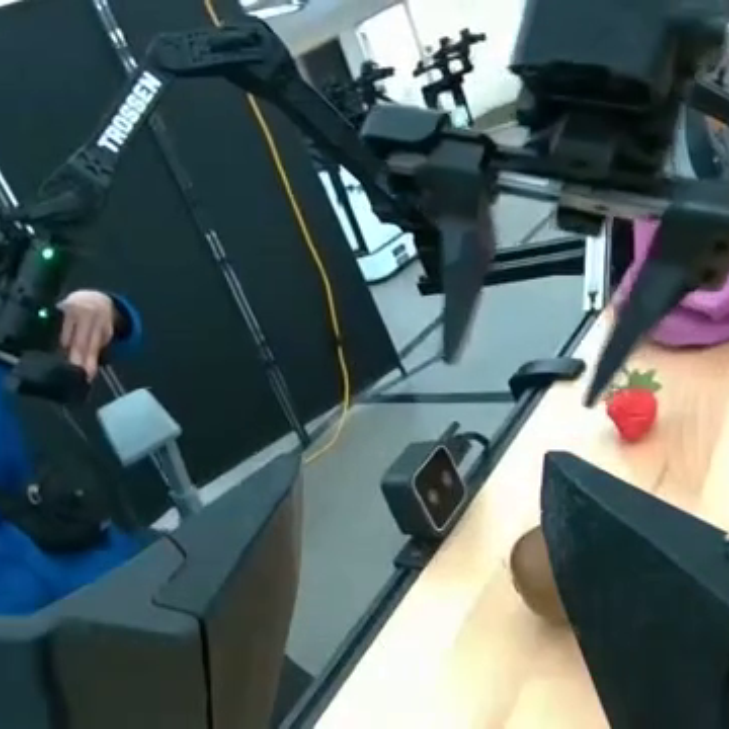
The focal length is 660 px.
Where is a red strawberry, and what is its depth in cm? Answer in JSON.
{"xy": [630, 401], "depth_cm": 42.9}
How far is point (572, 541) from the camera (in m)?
0.09
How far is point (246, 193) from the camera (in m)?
2.46
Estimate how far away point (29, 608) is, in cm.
68.8
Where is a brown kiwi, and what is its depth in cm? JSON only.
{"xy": [531, 568], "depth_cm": 31.4}
